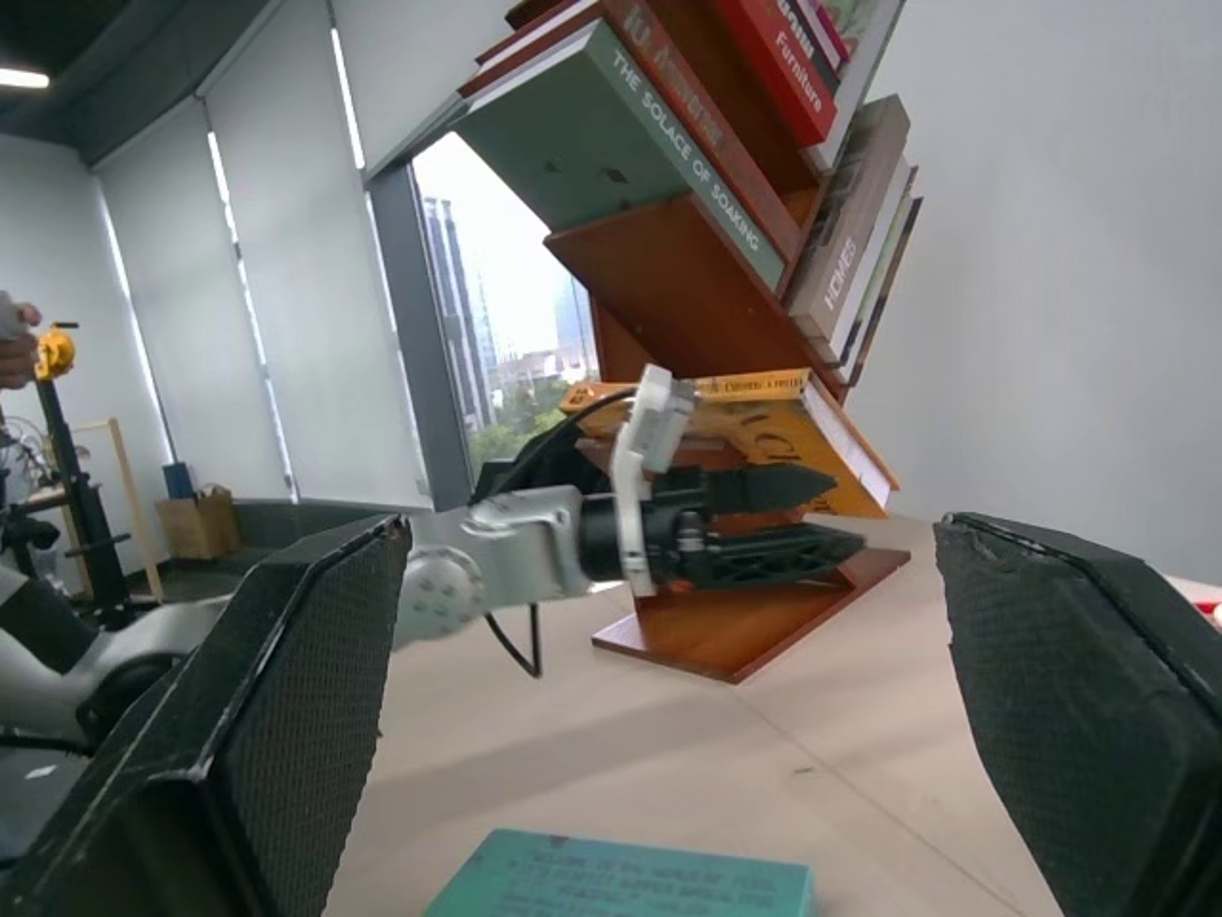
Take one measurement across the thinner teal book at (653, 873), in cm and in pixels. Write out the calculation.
True size ≈ 14.7 cm
Edges: (459, 873), (810, 873)
Apparent size = 810 − 459 = 351 px
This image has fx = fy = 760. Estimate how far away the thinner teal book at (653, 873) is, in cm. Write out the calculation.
Depth = focal length × true size ÷ apparent size = 760 × 14.7 ÷ 351 = 31.8 cm
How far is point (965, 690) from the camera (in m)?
0.094
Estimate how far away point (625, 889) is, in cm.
29.7
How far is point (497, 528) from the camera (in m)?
0.389
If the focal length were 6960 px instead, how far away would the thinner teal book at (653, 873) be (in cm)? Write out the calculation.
Depth = focal length × true size ÷ apparent size = 6960 × 14.7 ÷ 351 = 291.5 cm
